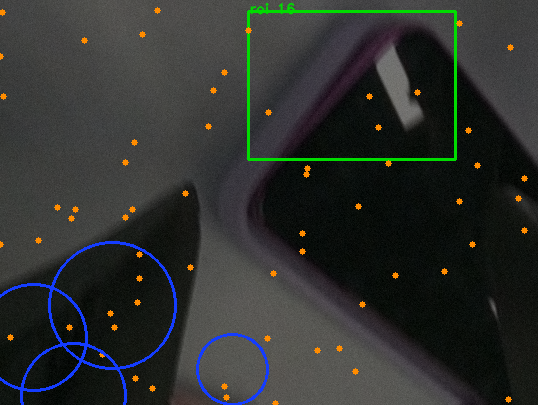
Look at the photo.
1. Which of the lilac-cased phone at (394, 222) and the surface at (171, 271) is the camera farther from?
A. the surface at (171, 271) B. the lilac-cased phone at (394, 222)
B
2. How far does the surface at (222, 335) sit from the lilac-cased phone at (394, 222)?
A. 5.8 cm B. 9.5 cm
A
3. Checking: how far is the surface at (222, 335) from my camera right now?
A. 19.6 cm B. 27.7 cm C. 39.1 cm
A
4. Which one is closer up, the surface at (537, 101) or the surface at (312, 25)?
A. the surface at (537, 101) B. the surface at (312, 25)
B
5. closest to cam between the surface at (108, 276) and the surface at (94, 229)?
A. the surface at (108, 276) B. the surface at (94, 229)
A
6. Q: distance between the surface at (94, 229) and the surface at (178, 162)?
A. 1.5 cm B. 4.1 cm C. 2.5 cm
C
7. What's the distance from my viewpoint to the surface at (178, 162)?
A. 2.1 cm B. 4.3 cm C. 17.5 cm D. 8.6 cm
C
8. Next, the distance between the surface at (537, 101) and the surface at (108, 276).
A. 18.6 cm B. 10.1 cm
A
